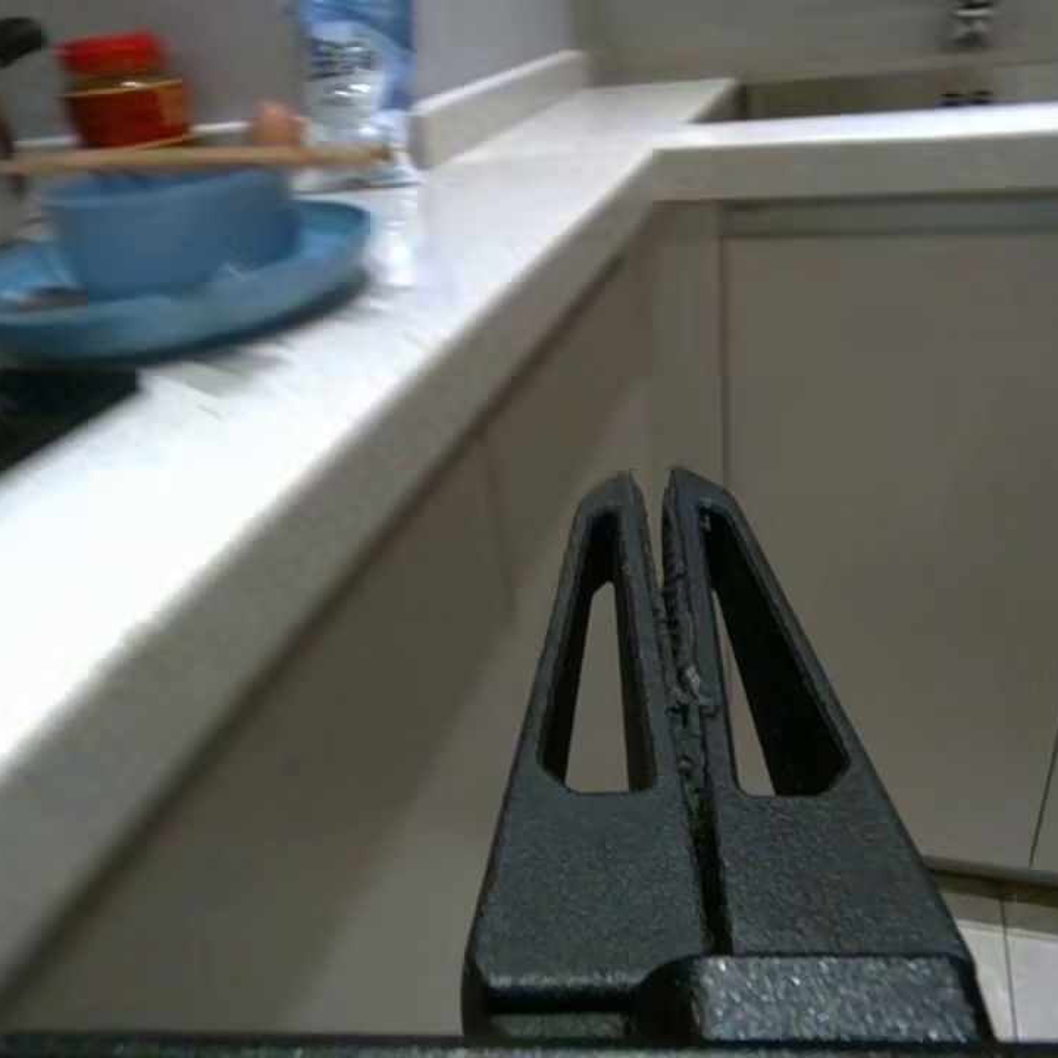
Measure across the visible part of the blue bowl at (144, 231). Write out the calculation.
Actual size ≈ 10.1 cm
Endpoints: (55, 241), (297, 214)
Size in the image = √((297 − 55)² + (241 − 214)²) = 244 px
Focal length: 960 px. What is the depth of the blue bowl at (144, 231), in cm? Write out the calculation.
Depth = focal length × actual size ÷ size in the image = 960 × 10.1 ÷ 244 = 39.7 cm
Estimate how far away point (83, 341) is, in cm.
38.2
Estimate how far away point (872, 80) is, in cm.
105.4
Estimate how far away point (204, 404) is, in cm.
36.2
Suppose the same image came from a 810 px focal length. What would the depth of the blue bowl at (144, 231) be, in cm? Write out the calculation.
Depth = focal length × actual size ÷ size in the image = 810 × 10.1 ÷ 244 = 33.5 cm
